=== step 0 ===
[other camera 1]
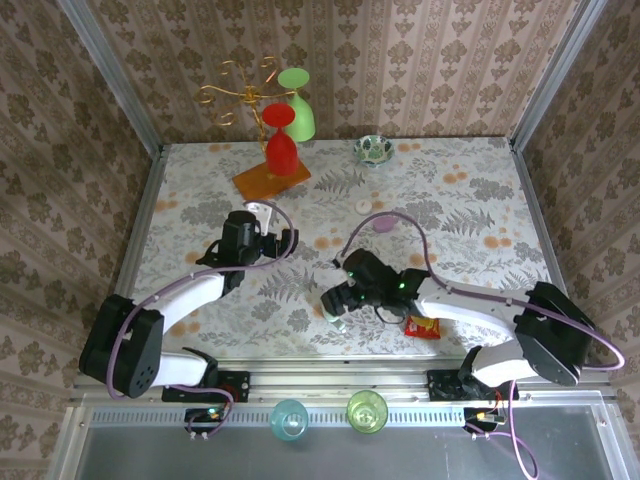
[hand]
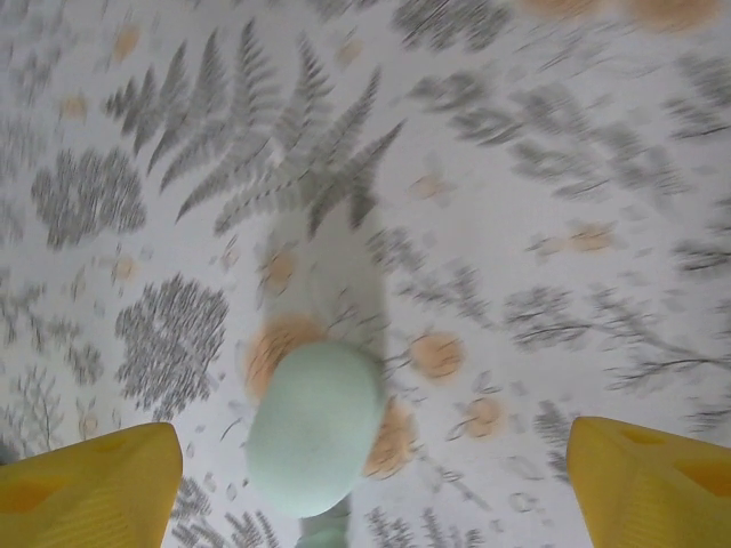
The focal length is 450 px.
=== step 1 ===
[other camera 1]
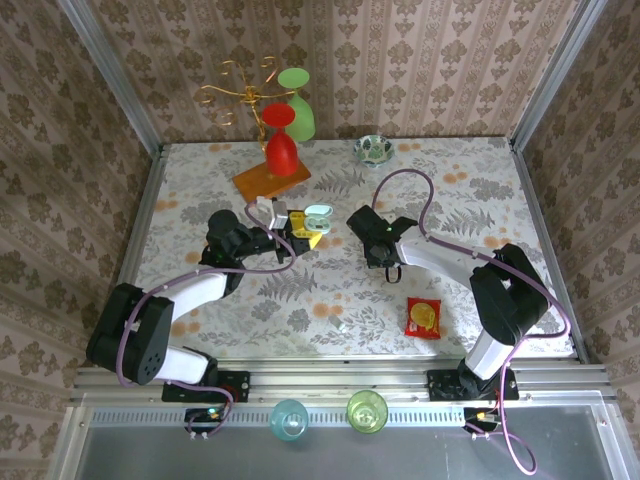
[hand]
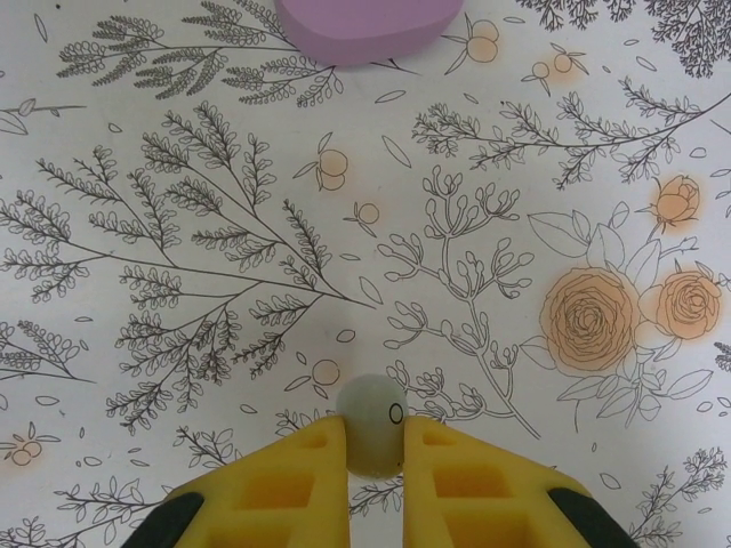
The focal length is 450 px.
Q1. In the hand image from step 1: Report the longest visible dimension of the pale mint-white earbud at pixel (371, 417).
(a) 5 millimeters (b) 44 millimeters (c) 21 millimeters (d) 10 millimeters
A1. (c)

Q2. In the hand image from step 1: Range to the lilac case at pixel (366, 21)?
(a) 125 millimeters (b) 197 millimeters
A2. (a)

